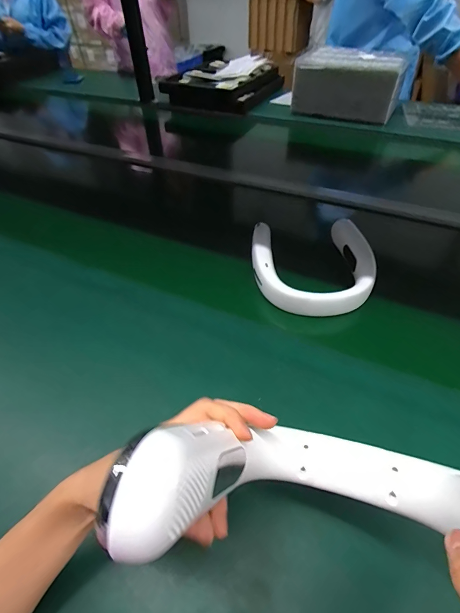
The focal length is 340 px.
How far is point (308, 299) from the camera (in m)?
0.517
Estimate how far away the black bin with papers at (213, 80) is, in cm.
130.2
